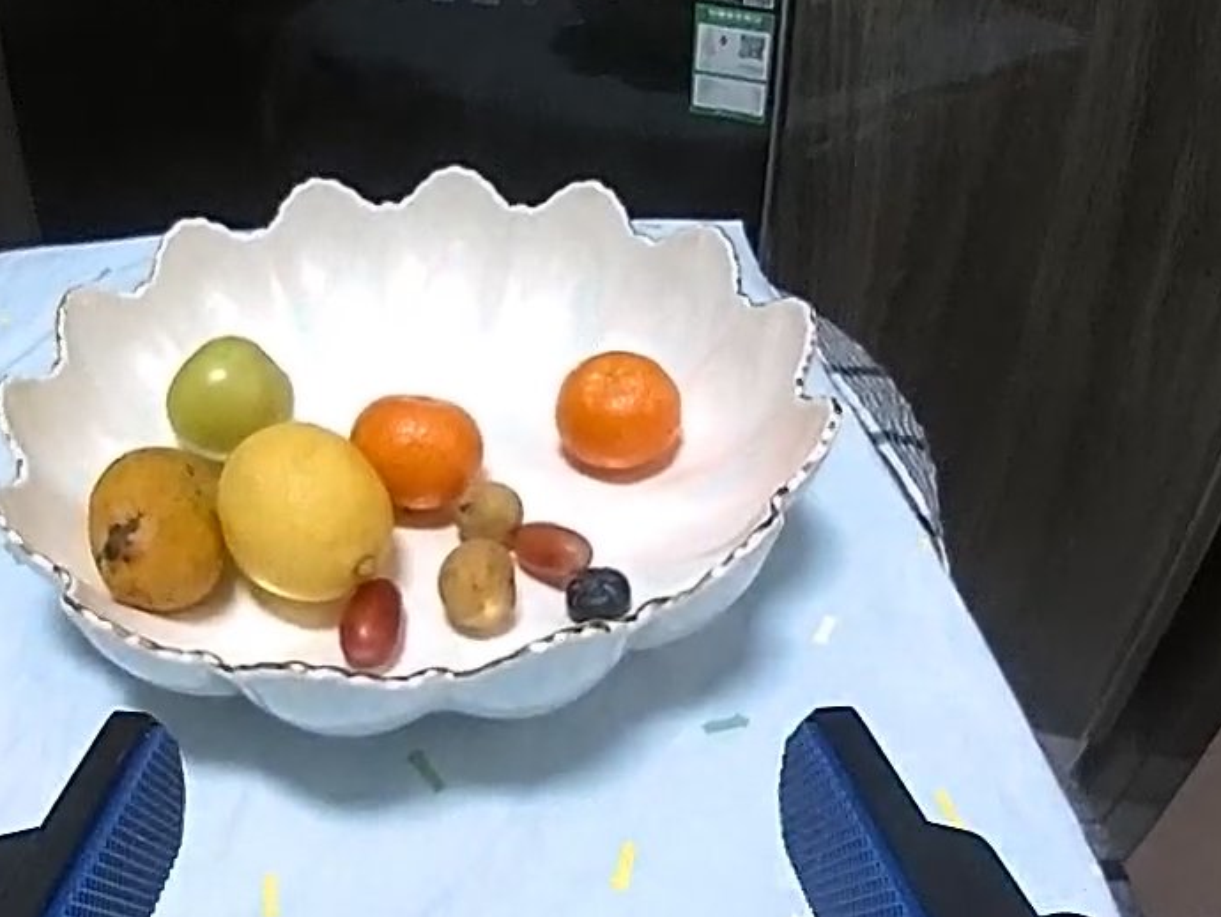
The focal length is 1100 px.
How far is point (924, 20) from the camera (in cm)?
51.1
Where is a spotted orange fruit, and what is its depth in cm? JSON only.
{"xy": [160, 530], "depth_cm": 32.4}
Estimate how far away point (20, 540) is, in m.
0.30
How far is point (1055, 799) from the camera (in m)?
0.28
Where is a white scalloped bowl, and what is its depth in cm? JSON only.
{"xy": [464, 300], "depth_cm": 46.7}
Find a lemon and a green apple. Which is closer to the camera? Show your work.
Lemon: at (305, 503), depth ≈ 32.8 cm
Green apple: at (229, 395), depth ≈ 39.1 cm
Comparison: 32.8 < 39.1
Answer: lemon
